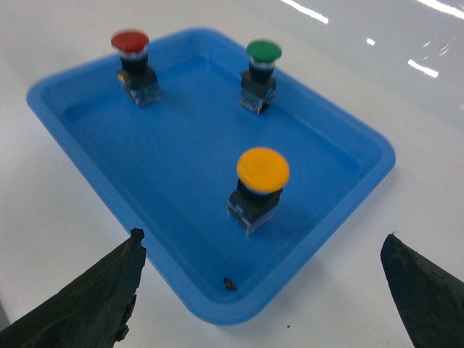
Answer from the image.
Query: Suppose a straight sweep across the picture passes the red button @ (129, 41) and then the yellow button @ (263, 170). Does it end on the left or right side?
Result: Right
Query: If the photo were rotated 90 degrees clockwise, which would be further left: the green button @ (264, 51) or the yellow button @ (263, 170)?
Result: The yellow button
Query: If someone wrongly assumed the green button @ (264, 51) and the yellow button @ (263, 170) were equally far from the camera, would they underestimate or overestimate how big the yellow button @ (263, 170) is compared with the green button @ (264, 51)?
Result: Overestimate
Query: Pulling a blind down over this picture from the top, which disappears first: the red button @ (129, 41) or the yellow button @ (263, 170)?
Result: The red button
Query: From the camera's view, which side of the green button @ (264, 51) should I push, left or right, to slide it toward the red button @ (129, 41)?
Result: Right
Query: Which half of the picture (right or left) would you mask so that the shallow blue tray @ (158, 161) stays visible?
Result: Right
